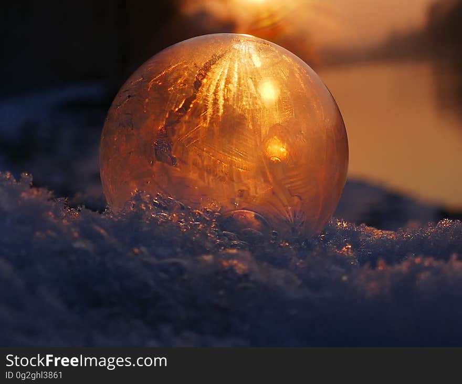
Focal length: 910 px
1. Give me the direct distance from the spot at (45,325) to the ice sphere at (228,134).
Around 6.6 cm.
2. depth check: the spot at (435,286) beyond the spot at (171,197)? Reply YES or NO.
NO.
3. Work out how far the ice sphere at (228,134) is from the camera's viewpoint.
Around 21.7 cm.
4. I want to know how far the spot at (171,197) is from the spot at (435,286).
Around 6.7 cm.
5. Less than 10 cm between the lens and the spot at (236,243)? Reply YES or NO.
NO.
